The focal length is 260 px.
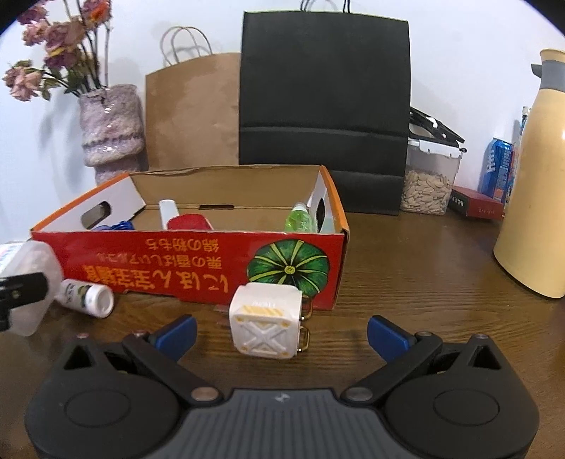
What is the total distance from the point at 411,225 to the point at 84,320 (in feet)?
1.412

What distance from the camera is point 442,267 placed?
0.266 meters

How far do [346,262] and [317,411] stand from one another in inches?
9.25

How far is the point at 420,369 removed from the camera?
0.069 m

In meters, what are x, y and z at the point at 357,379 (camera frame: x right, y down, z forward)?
(0.049, 0.081, 0.154)

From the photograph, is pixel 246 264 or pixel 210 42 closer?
pixel 246 264

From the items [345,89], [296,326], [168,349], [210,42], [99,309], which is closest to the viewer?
[168,349]

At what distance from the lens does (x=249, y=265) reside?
0.623 feet

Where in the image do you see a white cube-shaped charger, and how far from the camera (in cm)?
(267,321), 15.3 cm

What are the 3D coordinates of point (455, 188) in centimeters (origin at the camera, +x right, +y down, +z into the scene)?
(35.4, -13.8, 44.2)

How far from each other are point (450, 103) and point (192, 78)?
504 mm

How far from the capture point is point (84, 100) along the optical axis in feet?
1.030

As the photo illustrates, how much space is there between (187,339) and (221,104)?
397mm

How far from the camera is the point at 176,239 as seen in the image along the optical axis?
0.181 metres

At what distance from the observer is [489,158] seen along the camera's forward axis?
0.409m

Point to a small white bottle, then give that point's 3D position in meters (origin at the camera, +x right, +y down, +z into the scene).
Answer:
[88,295], at (-0.167, 0.034, 0.178)

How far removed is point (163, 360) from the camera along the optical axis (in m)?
0.069

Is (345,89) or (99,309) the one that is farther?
(345,89)

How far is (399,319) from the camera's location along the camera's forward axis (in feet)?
0.659
